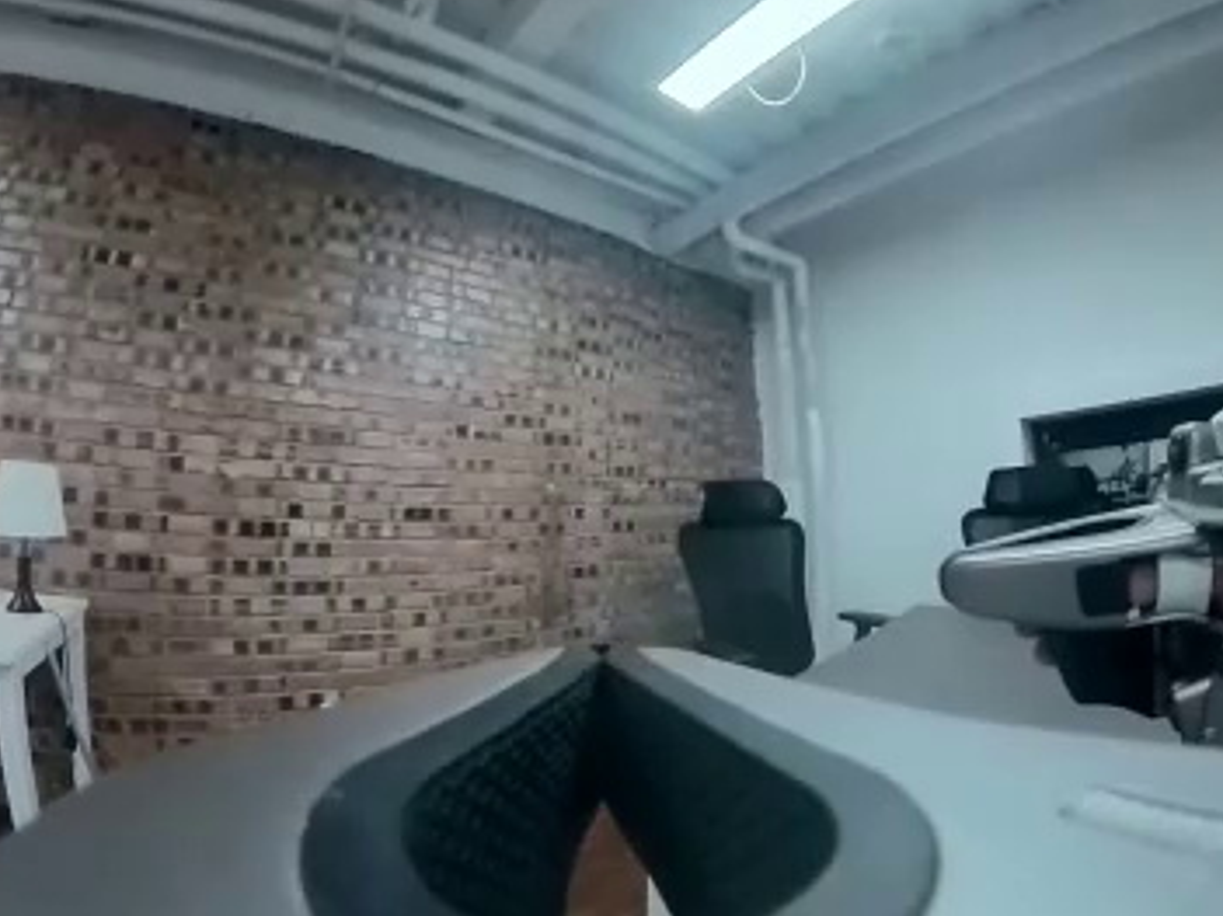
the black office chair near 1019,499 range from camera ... 1595 millimeters
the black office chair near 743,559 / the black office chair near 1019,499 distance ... 1060 millimeters
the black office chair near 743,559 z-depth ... 1809 millimeters
